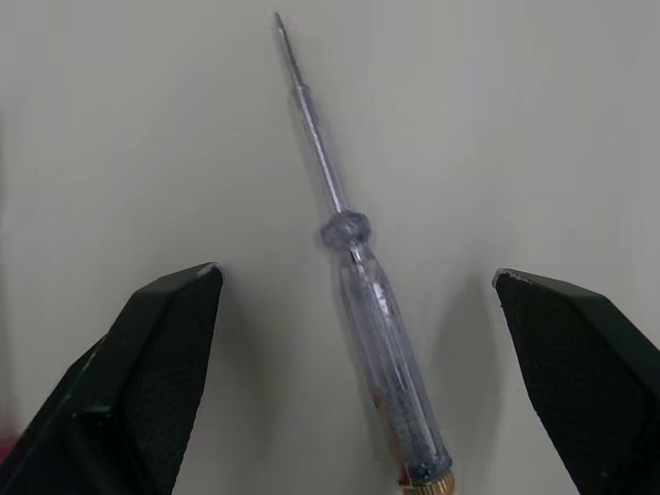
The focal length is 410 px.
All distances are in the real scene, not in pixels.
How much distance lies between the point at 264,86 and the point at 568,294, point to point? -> 8.6 cm
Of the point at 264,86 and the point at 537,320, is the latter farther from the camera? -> No
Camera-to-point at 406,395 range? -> 9.5 cm
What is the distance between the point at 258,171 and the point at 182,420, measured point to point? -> 6.0 cm
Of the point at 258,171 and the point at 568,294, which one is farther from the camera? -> The point at 258,171
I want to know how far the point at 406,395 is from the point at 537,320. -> 3.4 cm
